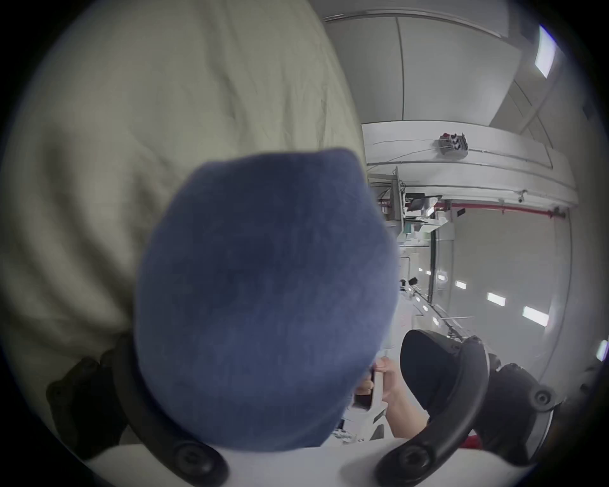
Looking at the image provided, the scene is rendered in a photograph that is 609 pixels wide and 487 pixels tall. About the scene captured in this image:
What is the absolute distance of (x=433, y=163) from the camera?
73.10 inches

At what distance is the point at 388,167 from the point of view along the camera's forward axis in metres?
2.20

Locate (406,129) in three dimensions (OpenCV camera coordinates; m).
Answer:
(1.295, -1.456, 1.746)

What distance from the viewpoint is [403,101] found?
114.5 centimetres

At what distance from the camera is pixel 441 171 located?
1.83m

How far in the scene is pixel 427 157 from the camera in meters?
1.87

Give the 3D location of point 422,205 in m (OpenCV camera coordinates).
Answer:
(1.598, -0.526, 2.089)

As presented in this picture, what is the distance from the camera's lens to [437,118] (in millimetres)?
1214

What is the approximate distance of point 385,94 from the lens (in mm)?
1108

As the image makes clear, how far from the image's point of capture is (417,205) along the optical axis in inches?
83.19

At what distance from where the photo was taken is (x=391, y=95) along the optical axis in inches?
43.89
